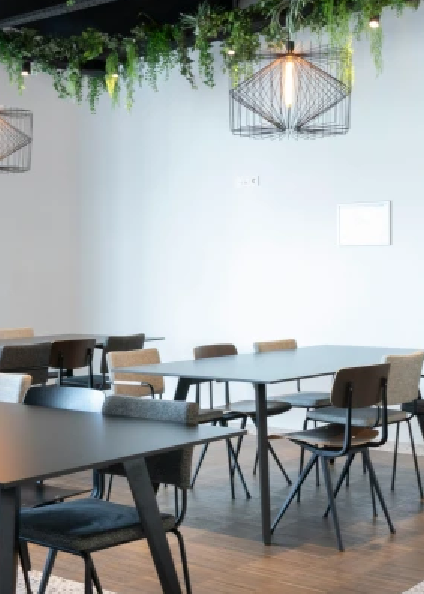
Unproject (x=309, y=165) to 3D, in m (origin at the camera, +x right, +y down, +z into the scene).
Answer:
(0.82, -1.09, 8.00)

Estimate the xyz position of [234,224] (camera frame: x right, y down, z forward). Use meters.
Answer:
(0.20, -0.65, 8.56)

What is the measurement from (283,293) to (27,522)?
5577mm

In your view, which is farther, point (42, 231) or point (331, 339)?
point (42, 231)

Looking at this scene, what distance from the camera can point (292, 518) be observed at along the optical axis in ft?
16.0

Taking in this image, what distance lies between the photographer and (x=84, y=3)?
687 centimetres

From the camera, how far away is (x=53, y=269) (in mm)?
9711

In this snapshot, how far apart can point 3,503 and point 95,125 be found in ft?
25.8

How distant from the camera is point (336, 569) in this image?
3.94 metres

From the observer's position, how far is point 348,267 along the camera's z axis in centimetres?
772

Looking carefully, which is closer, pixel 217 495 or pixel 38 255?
pixel 217 495

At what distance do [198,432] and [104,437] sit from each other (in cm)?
29

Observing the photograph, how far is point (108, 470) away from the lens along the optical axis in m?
2.81

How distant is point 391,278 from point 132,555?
395 cm

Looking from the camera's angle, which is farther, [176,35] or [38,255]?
[38,255]

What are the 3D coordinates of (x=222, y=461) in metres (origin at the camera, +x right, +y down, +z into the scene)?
(0.07, 1.15, 6.51)

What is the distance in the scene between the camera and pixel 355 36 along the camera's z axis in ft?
24.7

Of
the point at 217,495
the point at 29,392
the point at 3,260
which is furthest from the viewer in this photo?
the point at 3,260

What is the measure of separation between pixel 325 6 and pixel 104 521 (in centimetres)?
509

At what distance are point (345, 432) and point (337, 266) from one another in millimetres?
3328

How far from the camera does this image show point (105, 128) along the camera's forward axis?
966 centimetres

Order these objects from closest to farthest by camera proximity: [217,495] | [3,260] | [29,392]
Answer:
[29,392] → [217,495] → [3,260]

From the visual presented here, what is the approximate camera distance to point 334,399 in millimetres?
4373
